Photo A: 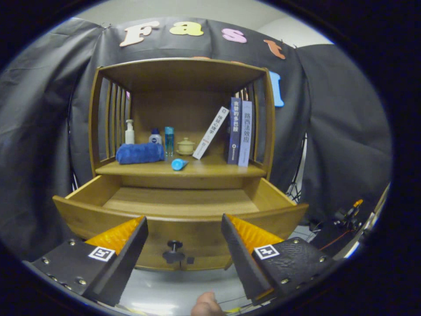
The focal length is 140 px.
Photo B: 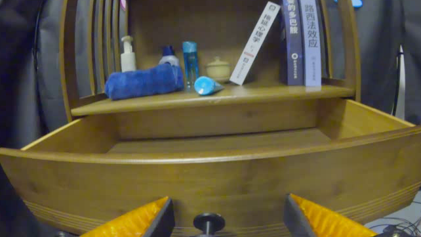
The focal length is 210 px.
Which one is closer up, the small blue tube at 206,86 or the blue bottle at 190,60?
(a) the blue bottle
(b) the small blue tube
(b) the small blue tube
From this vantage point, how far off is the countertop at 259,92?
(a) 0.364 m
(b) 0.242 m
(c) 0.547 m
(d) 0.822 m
(a) 0.364 m
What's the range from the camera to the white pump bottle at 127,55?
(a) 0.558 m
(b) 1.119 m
(a) 0.558 m
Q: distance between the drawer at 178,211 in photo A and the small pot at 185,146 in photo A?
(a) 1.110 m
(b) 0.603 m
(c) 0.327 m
(c) 0.327 m
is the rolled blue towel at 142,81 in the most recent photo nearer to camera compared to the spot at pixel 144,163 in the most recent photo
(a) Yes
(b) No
(b) No
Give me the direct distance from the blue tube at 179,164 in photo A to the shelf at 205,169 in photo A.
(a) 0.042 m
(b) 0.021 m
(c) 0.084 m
(c) 0.084 m
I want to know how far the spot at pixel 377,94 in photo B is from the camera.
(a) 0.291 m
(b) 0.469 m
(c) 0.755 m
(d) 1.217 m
(c) 0.755 m
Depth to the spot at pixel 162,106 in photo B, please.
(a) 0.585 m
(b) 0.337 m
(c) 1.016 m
(b) 0.337 m
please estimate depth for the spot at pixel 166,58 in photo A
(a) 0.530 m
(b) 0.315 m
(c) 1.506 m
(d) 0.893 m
(b) 0.315 m
